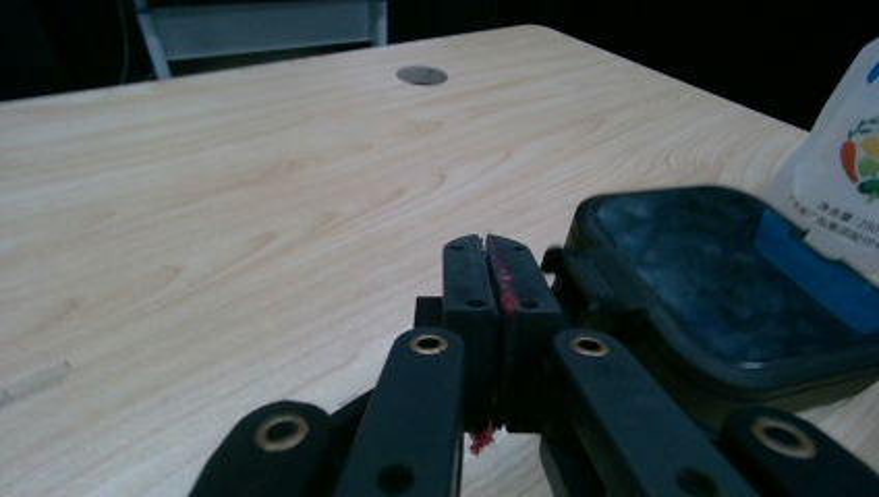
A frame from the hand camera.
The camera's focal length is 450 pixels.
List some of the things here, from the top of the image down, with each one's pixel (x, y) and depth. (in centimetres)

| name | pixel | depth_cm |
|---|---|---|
| gray metal chair | [171, 32] | 131.3 |
| black plastic container | [718, 295] | 12.2 |

